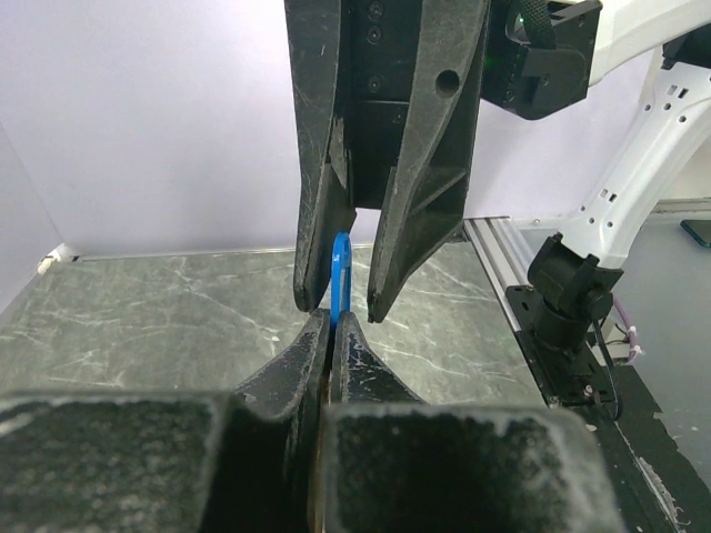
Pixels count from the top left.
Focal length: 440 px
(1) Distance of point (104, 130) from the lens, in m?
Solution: 0.647 m
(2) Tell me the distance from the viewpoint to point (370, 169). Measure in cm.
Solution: 19.3 cm
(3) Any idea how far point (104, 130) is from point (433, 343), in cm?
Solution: 57.4 cm
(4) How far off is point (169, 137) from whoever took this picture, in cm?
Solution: 66.0 cm
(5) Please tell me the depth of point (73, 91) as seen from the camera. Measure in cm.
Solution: 61.1 cm
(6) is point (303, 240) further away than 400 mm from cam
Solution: No
